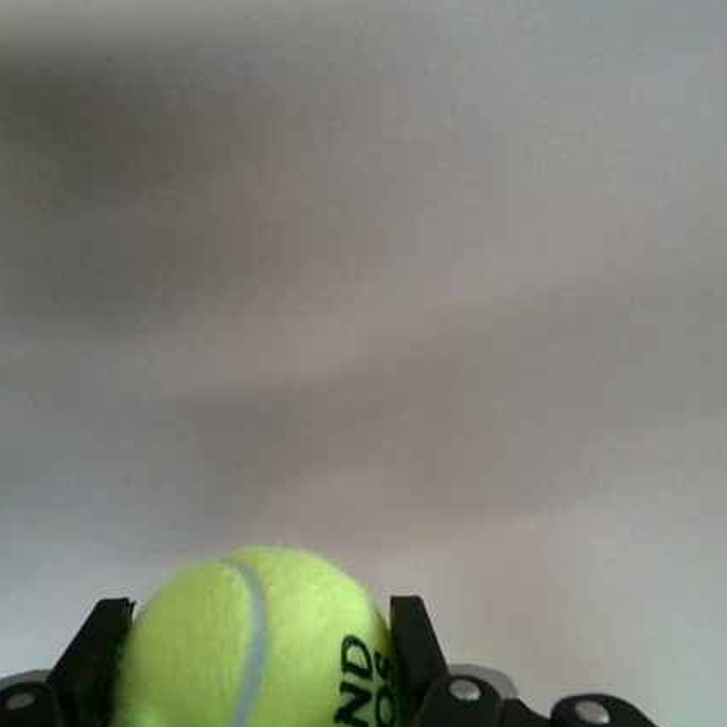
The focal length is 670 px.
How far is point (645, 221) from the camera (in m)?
0.188
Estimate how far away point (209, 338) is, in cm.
20.9
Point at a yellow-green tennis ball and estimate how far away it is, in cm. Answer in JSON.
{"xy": [255, 684], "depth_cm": 11.6}
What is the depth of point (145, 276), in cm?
19.8
